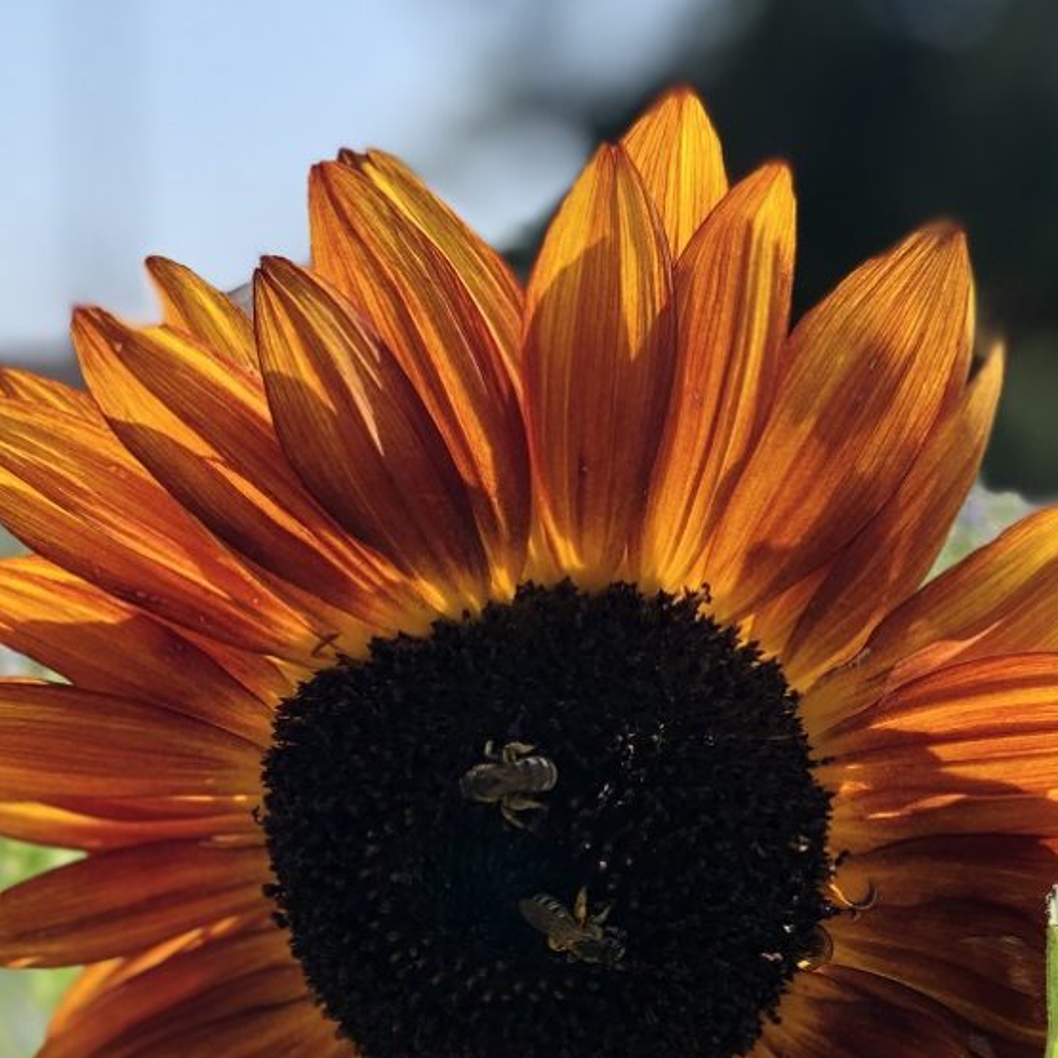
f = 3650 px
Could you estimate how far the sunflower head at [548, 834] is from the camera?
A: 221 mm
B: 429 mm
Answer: B
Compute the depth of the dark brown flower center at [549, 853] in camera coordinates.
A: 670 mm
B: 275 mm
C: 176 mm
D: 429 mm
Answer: D
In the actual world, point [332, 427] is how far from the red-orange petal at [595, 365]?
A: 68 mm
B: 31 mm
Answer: B
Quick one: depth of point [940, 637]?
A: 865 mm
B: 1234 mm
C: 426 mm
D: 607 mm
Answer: C
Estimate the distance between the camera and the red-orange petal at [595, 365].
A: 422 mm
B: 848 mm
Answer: A
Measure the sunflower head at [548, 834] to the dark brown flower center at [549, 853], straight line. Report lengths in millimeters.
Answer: 2 mm.
